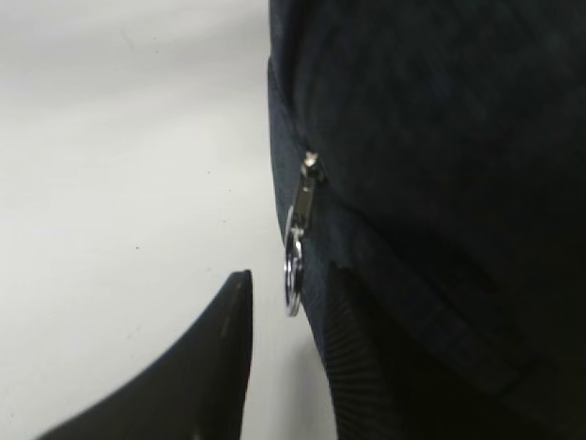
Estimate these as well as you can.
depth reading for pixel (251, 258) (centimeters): 20.2
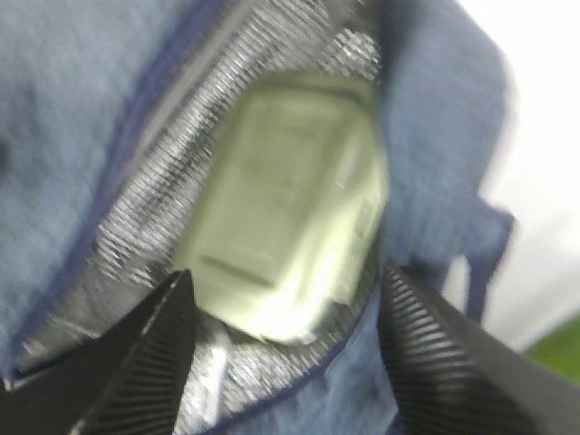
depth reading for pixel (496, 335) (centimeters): 22.5
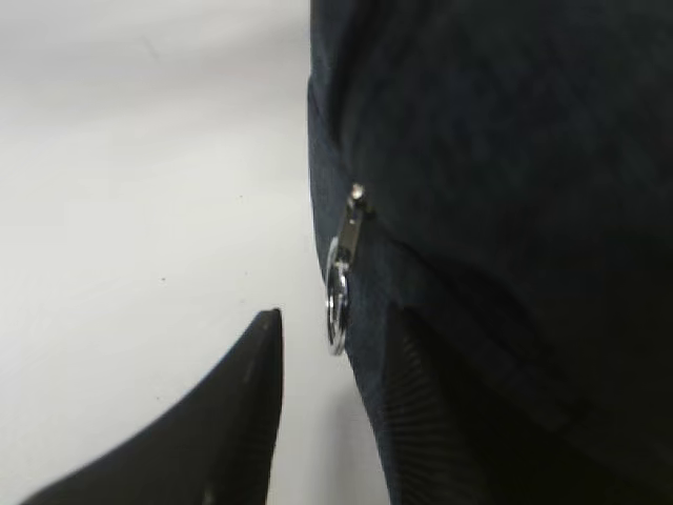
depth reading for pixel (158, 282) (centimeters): 21.3
